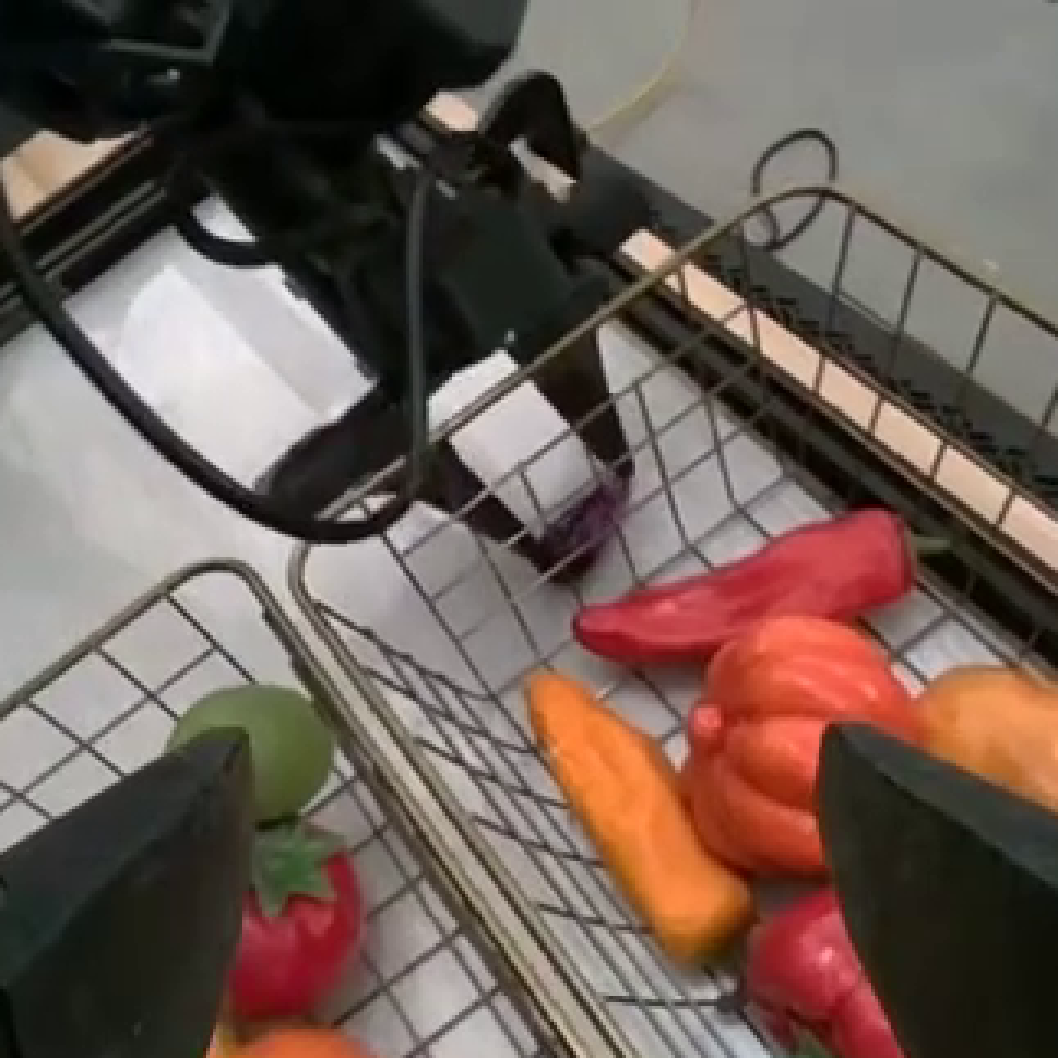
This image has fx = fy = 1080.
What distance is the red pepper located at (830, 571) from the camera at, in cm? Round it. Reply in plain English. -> The z-distance from the camera to the red pepper located at (830, 571) is 38 centimeters.
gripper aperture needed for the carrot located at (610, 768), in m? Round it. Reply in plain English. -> To grasp the carrot located at (610, 768), the gripper must open about 0.03 meters.
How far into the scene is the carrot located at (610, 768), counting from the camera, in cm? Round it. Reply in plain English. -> Measured from the camera, the carrot located at (610, 768) is 38 centimeters away.
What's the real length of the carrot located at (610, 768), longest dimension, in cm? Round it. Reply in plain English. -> A ruler laid along the carrot located at (610, 768) would read about 12 centimeters.
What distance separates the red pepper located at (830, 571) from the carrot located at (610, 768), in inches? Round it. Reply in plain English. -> From the red pepper located at (830, 571) to the carrot located at (610, 768) it is 4 inches.
